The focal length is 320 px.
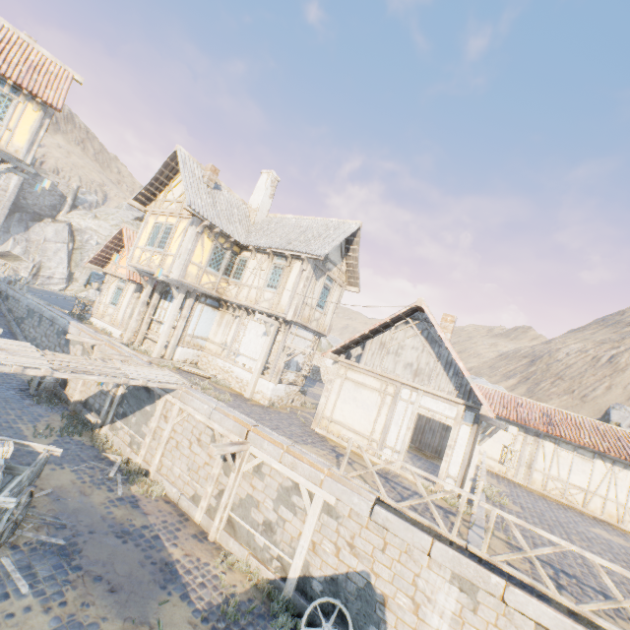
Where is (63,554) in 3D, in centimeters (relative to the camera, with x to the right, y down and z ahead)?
(-584, 556, 731)

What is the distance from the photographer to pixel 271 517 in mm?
9000

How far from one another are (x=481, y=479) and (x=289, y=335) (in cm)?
920

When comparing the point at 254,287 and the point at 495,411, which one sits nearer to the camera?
the point at 254,287

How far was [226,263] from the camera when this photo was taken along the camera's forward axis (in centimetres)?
1636

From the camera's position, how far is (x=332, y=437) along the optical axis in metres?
12.4

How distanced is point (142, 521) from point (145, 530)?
0.40 m

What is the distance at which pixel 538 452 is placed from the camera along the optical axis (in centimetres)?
1648

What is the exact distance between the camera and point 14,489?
24.6ft

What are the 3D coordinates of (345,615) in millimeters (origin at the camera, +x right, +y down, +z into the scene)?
(716, 7175, 7516)

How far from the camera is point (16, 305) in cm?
2123

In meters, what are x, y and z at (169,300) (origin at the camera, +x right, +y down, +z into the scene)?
(-7.86, -0.77, 17.05)

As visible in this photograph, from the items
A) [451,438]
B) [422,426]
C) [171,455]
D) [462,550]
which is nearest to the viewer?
[462,550]

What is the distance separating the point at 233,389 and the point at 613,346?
72.4 m

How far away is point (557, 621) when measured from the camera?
5793 mm

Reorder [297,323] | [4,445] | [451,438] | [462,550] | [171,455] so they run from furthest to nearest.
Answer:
[297,323] → [171,455] → [451,438] → [462,550] → [4,445]

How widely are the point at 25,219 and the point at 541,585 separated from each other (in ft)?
201

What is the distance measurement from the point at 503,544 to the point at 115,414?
14.4 meters

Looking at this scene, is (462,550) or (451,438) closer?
(462,550)

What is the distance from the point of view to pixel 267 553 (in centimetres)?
879

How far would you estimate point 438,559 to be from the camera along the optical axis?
6859 mm

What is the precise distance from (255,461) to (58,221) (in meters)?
54.5

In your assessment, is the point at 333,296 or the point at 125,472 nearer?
the point at 125,472
